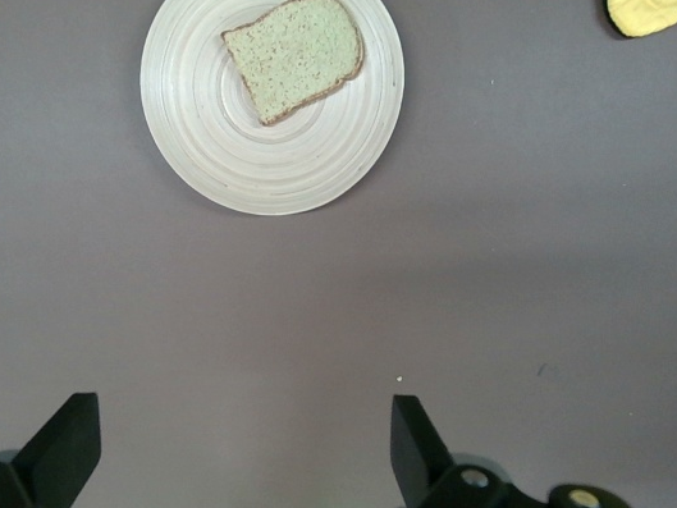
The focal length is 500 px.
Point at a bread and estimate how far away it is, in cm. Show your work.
Position in the image: (294, 53)
Endpoints: (244, 80), (356, 24)
Span in pixels = sqrt((356 - 244)^2 + (80 - 24)^2) = 125 px
True span: about 14.1 cm
Distance from the camera = focal length * true span / span in pixels = 500 * 14.1 / 125 = 56.4 cm
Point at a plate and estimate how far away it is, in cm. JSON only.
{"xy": [248, 160], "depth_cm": 61.0}
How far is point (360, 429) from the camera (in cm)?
67.6
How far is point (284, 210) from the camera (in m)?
0.62
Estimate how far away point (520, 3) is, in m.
0.58
